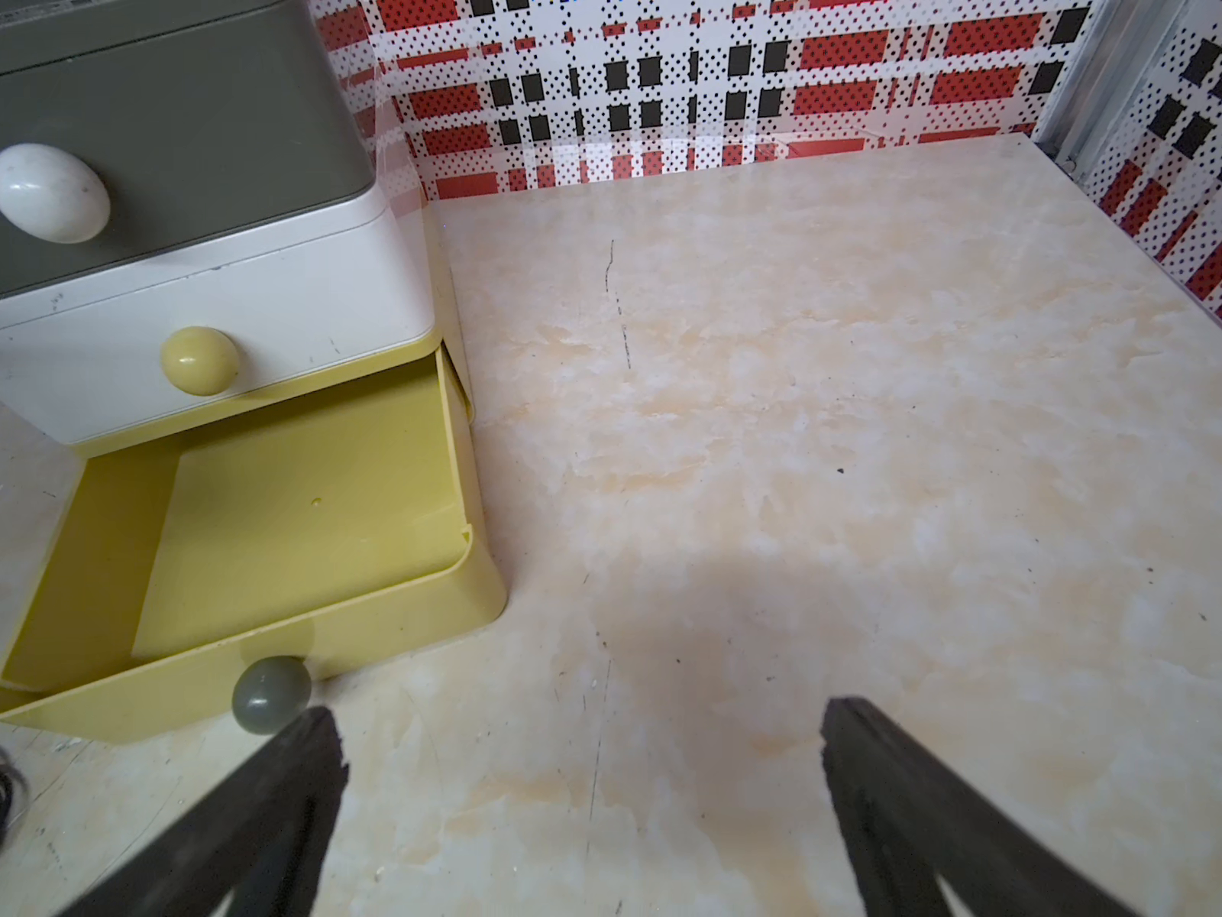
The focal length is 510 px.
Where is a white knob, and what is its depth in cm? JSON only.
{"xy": [47, 192], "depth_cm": 16.8}
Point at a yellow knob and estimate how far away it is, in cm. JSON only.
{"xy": [200, 354], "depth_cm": 22.3}
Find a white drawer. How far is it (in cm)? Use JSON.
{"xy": [317, 303], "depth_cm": 24.0}
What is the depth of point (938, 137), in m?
0.476
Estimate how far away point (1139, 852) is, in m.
0.176
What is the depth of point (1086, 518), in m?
0.246
